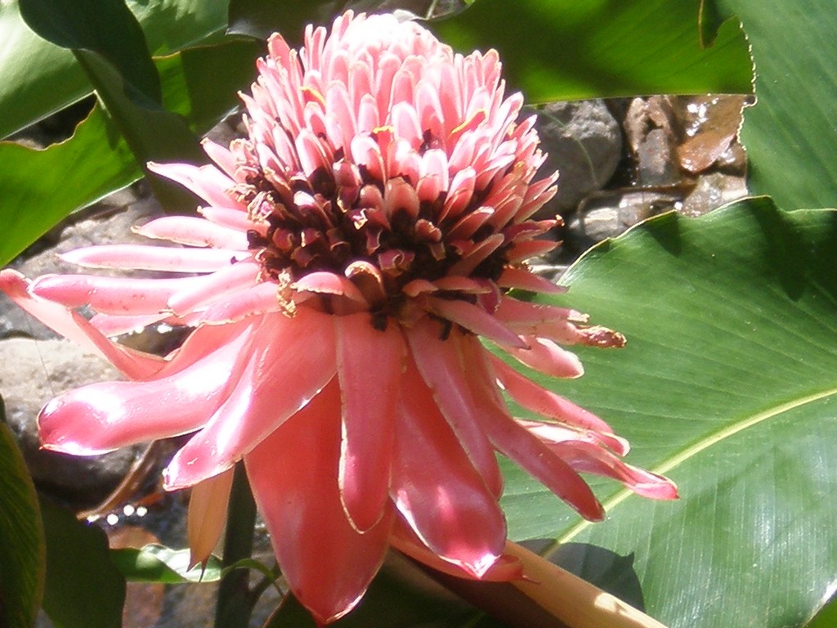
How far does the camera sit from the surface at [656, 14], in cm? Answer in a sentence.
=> Measured from the camera, the surface at [656, 14] is 51.4 cm away.
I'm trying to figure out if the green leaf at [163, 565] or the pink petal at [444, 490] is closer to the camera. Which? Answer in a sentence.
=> Between the green leaf at [163, 565] and the pink petal at [444, 490], the one closer to the camera is the pink petal.
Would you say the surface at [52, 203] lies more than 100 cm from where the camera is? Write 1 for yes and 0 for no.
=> 0
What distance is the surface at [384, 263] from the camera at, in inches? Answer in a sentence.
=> Relative to the camera, the surface at [384, 263] sits at a depth of 14.6 in.
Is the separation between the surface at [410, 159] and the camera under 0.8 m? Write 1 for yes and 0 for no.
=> 1
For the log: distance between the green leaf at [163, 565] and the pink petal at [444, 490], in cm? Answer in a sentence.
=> A string stretched from the green leaf at [163, 565] to the pink petal at [444, 490] would measure 21.3 cm.
